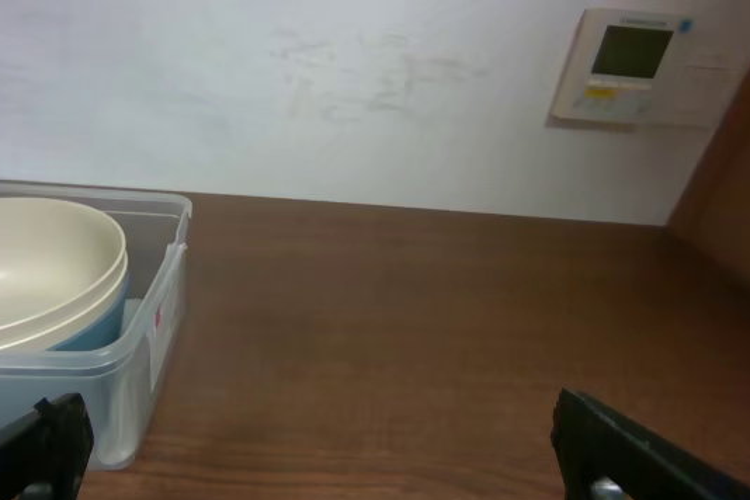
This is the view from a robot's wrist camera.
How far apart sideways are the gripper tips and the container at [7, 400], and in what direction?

Close to 14.6 cm to the left.

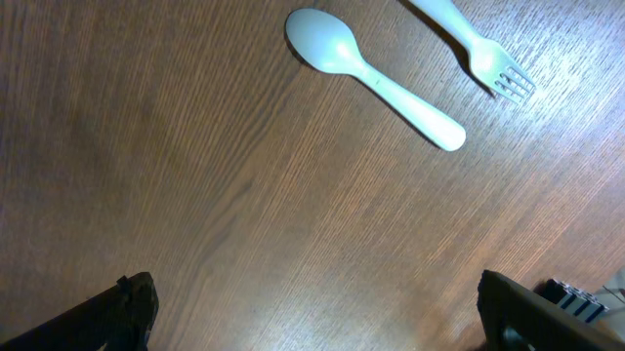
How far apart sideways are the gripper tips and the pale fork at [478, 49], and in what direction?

Close to 11.6 cm to the right.

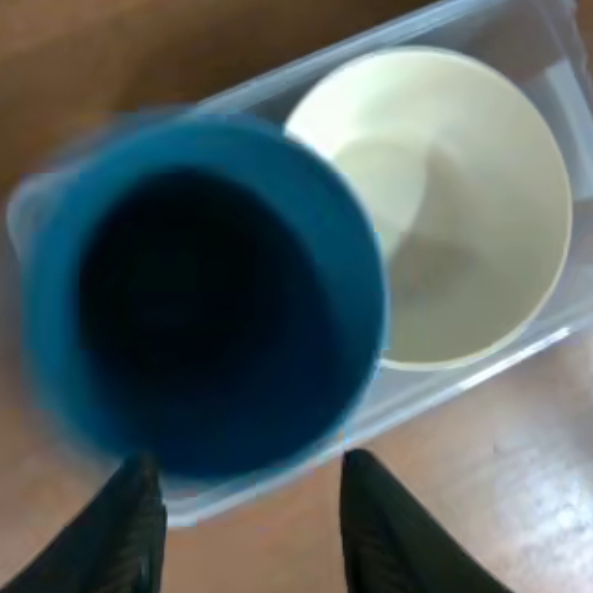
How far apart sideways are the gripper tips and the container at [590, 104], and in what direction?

Close to 18.6 cm to the right.

